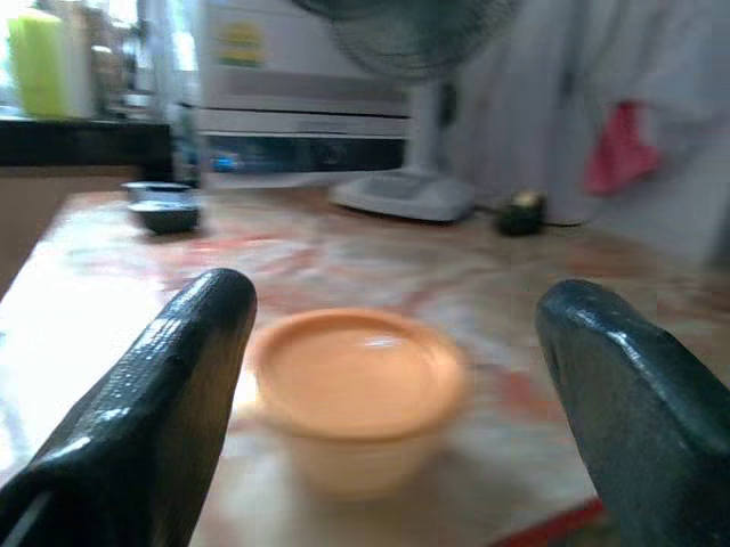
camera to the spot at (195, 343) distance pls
Approximately 71 mm.
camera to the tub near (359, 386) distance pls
Approximately 241 mm.
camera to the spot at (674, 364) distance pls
Approximately 65 mm.
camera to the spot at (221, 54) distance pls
Approximately 917 mm.
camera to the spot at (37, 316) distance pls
Approximately 373 mm.
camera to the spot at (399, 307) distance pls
Approximately 437 mm.
